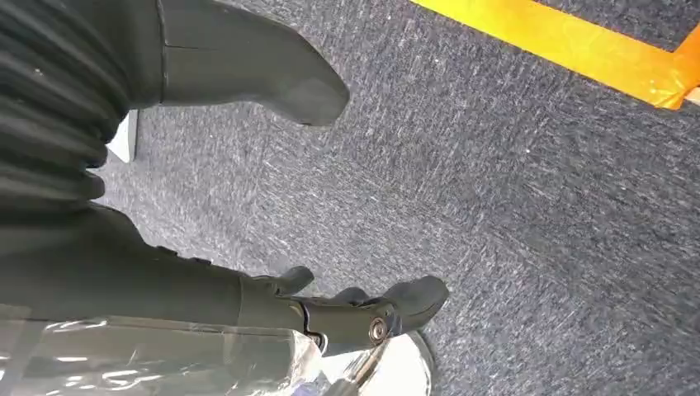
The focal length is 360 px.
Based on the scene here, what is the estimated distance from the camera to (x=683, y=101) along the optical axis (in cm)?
44.4

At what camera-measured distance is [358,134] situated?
2.325ft

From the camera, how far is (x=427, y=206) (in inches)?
26.64

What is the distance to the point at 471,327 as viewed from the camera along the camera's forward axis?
0.705 meters

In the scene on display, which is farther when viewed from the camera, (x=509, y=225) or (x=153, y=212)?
(x=153, y=212)

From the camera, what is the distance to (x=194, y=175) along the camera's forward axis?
1.048m

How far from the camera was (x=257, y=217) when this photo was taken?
37.51 inches

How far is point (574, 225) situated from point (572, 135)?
141mm

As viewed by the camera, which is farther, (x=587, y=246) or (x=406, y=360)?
(x=406, y=360)

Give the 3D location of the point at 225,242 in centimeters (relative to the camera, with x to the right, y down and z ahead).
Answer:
(-37.3, 12.4, 106.5)

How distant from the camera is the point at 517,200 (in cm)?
58.5

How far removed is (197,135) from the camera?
3.232 feet

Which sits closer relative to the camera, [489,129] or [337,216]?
[489,129]

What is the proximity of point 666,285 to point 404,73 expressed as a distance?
0.512 metres

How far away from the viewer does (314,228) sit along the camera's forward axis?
2.795ft

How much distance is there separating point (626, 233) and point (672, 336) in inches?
6.75

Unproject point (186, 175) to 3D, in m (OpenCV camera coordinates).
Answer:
(-0.494, -0.076, 1.068)

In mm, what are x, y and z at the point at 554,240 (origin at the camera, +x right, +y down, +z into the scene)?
(330, 65, 575)

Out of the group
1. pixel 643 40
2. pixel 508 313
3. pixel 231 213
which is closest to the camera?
pixel 643 40

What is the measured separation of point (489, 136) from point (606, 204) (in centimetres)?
19.5

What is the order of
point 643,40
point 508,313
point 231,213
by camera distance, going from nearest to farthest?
point 643,40 → point 508,313 → point 231,213

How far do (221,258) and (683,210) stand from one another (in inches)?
41.96

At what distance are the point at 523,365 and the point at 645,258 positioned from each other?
0.958 ft
